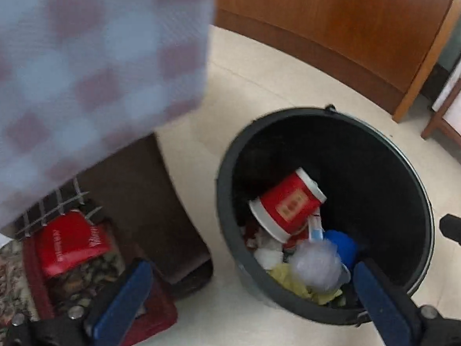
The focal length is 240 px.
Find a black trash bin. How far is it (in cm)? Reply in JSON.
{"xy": [223, 183], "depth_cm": 21.0}
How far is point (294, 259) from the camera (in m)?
0.271
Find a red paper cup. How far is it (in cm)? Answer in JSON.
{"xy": [287, 205], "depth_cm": 28.4}
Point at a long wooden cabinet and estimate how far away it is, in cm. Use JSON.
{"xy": [356, 2], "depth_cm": 50.7}
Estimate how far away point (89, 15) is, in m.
0.039
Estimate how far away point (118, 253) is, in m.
0.297
